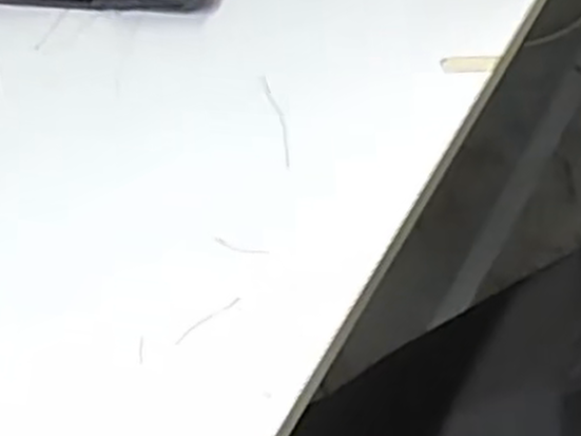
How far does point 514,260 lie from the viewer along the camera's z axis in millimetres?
1131

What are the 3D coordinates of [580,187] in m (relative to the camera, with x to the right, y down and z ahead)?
(0.425, -0.044, 1.207)

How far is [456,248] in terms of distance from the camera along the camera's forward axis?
3.647ft

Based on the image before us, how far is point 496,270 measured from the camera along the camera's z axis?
1120mm

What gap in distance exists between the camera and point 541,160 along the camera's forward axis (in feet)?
3.856

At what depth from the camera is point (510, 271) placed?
112.3cm

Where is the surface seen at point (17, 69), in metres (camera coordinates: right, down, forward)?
(-0.145, -0.080, 0.463)

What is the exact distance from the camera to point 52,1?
1.547 feet

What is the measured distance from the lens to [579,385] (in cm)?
40.9

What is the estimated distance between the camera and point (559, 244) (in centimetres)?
114.7

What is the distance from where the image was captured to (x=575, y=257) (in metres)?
0.460

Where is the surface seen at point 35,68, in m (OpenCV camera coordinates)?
(-0.136, -0.081, 0.463)
